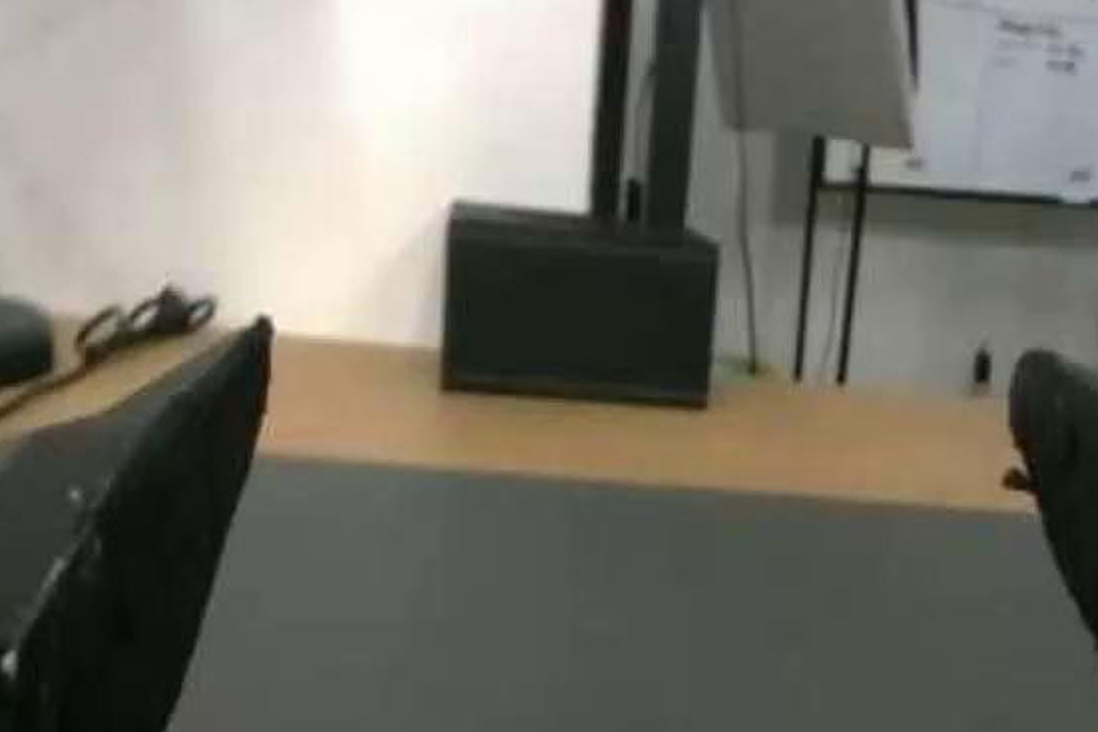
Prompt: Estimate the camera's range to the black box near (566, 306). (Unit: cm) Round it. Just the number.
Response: 72

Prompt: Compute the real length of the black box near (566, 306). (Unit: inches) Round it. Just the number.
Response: 8

